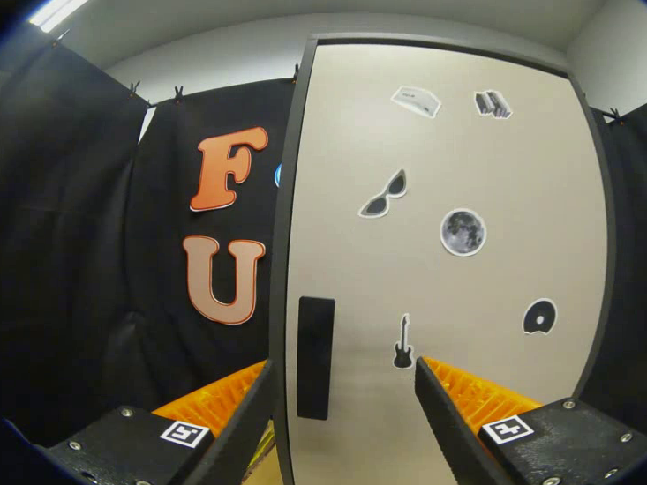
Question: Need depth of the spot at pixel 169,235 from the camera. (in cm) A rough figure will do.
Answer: 106 cm

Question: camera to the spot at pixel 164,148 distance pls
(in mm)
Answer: 1119 mm

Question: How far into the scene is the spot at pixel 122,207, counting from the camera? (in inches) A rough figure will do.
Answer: 42 in

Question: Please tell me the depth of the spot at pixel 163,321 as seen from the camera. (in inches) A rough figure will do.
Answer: 40 in

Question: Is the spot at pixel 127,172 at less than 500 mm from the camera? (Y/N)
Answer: N

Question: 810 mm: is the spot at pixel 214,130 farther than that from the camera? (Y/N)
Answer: Y

